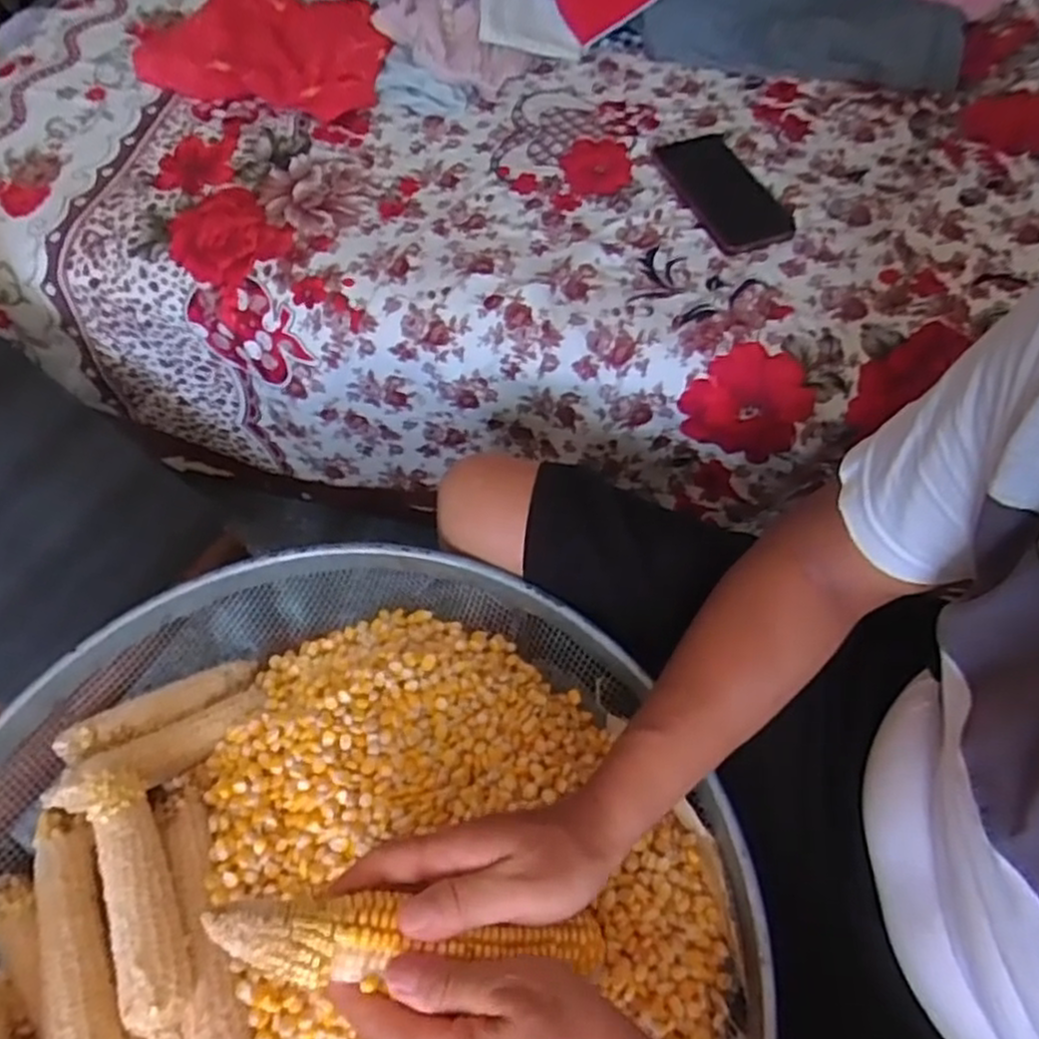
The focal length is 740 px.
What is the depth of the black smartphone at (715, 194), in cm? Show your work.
Opposite edges: (679, 141), (767, 246)
True size parallel to the image plane ≈ 13.7 cm
Apparent size = √((767 - 679)² + (246 - 141)²) = 137 px
Distance = focal length × true size / apparent size = 740 × 13.7 / 137 = 74.0 cm
